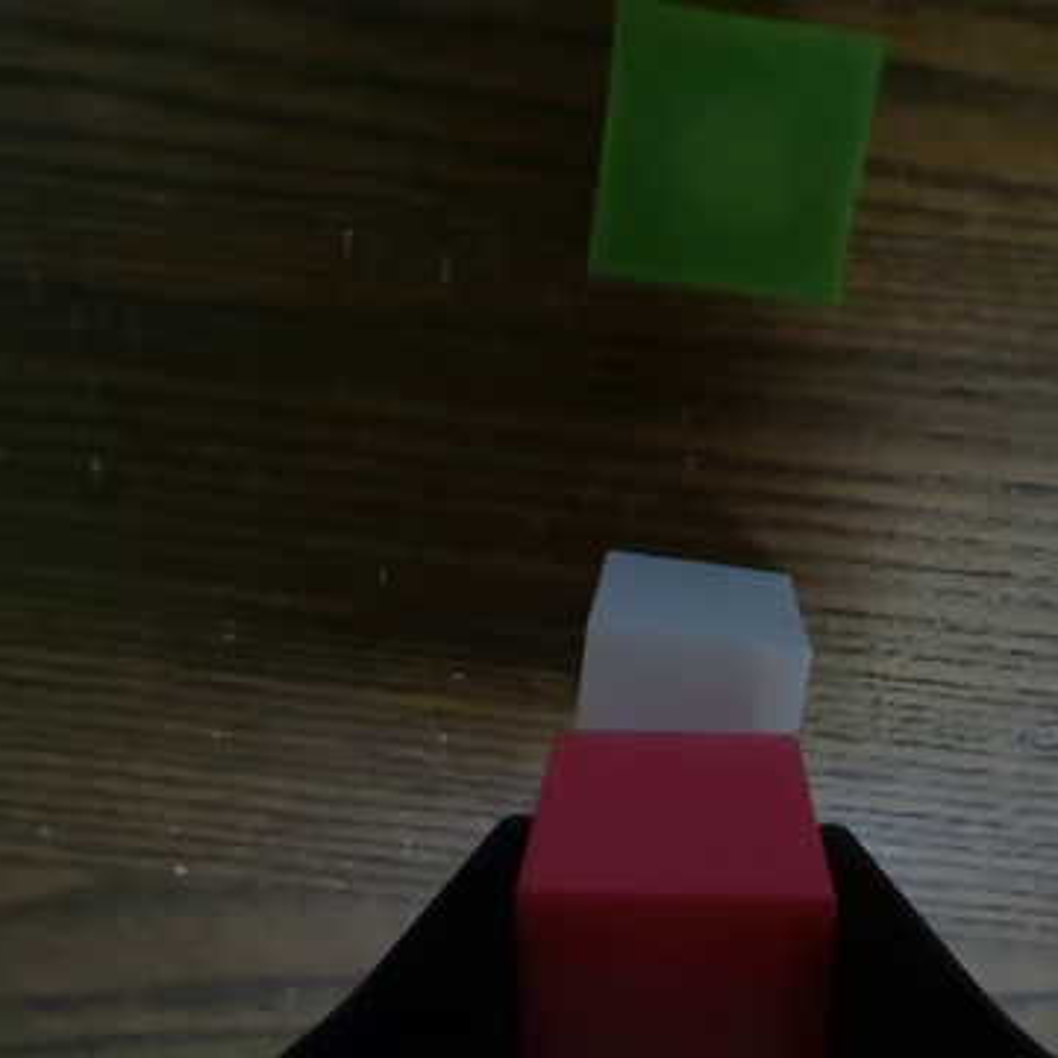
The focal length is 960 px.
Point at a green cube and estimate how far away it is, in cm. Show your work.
Position in the image: (736, 148)
Edges: (605, 135), (861, 168)
Size in pixels = √((861 − 605)² + (168 − 135)²) = 258 px
Real size ≈ 2.5 cm
Depth = focal length × real size / size in pixels = 960 × 2.5 / 258 = 9.3 cm
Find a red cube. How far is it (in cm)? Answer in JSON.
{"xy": [680, 912], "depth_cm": 7.7}
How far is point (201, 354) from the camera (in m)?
0.126
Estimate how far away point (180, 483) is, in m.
0.131
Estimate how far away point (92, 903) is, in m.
0.149
